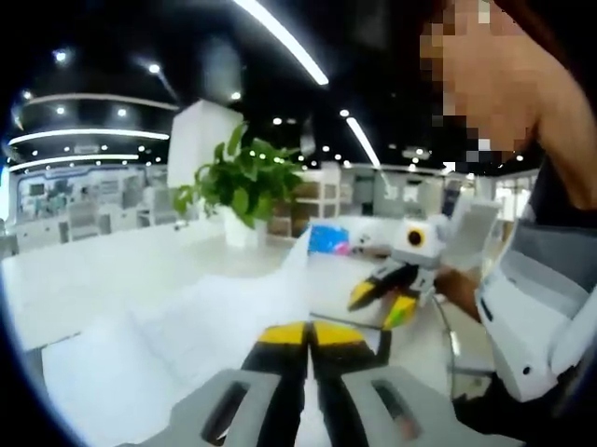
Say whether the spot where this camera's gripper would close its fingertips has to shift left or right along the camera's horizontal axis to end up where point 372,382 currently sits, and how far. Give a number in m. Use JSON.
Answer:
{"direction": "right", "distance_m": 0.025}

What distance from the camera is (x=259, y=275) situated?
395mm

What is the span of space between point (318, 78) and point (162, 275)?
273.8cm

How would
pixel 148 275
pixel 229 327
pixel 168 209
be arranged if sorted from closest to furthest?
pixel 229 327
pixel 148 275
pixel 168 209

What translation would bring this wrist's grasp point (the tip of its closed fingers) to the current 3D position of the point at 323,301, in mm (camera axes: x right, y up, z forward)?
(30, -65, 179)

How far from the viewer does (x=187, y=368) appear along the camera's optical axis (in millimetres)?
136

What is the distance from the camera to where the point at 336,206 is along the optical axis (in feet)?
2.467

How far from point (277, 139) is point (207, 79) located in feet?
7.772

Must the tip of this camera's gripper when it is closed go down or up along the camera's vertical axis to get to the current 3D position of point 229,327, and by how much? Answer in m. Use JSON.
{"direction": "down", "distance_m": 0.075}

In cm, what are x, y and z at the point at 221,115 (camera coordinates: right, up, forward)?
(-148.9, 202.1, 284.5)

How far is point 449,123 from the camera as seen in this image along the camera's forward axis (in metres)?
2.704

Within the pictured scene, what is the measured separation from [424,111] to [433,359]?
3.941 metres

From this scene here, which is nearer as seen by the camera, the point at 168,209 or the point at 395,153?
the point at 168,209

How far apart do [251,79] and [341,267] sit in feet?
11.024

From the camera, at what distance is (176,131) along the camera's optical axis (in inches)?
107.93

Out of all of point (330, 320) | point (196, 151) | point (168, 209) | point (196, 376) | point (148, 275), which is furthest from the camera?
point (196, 151)

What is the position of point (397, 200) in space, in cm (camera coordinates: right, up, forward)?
(230.7, 72.6, 458.1)

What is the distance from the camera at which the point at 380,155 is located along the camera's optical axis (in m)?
4.563

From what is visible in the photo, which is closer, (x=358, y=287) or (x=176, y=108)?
(x=358, y=287)

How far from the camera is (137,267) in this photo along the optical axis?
1.122 ft

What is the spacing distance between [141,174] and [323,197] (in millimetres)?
4946

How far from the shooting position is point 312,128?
401.1 cm

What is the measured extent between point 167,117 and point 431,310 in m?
4.996

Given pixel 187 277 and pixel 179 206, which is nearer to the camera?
pixel 187 277

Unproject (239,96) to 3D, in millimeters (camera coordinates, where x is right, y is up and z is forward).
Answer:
(-1133, 2262, 2675)

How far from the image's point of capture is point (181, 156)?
2.726 meters

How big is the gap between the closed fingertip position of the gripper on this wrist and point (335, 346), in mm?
51
